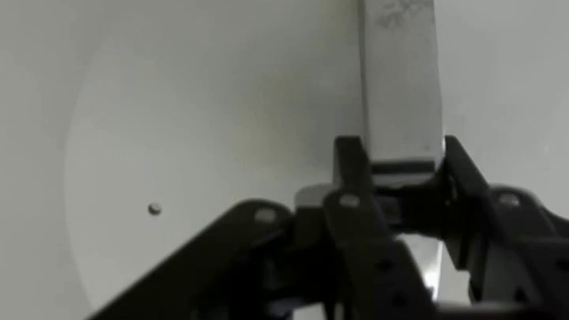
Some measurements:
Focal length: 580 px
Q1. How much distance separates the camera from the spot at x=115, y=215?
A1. Looks like 18.6 centimeters.

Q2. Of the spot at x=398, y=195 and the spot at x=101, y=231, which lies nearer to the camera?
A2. The spot at x=398, y=195 is closest.

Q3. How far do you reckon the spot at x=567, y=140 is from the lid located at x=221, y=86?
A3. Roughly 10.7 centimeters.

